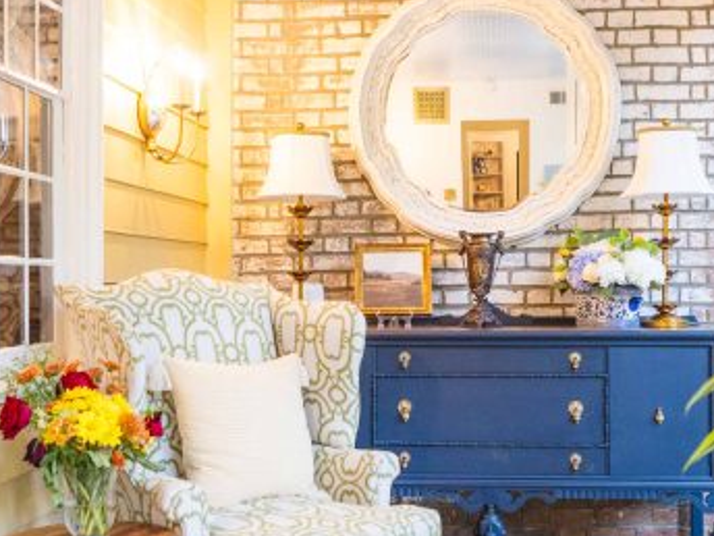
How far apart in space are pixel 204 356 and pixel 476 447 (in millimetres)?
1162

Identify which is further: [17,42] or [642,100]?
[642,100]

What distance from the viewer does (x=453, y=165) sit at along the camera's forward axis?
3.96 metres

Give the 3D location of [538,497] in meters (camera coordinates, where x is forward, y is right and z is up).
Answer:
(3.67, 0.71, -0.90)

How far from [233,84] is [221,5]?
34 centimetres

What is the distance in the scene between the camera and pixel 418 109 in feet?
13.1

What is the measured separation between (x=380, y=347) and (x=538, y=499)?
1039 mm

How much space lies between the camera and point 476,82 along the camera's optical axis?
3961 millimetres

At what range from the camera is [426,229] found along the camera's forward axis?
3.96 meters

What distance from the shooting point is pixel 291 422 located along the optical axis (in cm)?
278

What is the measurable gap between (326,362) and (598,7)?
2.04 m

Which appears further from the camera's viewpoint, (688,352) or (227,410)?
(688,352)

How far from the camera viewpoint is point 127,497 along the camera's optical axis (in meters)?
2.56

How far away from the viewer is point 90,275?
2.93m

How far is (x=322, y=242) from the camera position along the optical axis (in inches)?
160

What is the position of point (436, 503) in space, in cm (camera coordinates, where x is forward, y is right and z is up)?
(397, 34, -99)

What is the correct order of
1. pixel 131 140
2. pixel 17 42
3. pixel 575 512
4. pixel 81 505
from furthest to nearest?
pixel 575 512
pixel 131 140
pixel 17 42
pixel 81 505

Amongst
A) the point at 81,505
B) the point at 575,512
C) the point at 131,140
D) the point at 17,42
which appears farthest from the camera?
the point at 575,512

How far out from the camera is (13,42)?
2615 mm

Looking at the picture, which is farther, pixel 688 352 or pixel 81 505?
pixel 688 352

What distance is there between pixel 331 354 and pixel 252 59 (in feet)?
5.49

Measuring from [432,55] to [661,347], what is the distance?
59.9 inches

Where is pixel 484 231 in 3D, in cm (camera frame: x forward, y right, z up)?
(394, 53, 15)
